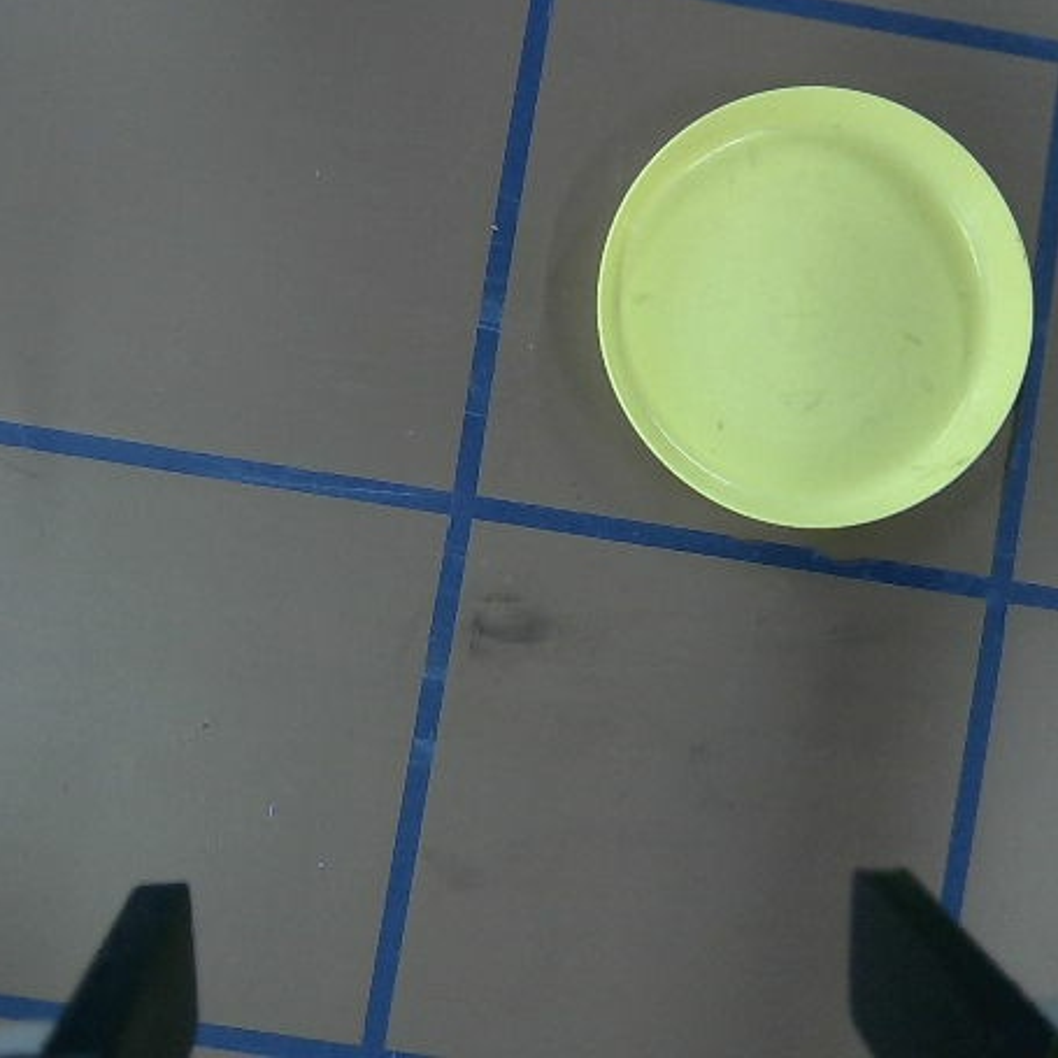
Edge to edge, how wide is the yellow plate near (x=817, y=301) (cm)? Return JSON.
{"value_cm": 18.4}
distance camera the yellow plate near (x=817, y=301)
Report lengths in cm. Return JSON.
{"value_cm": 46.3}
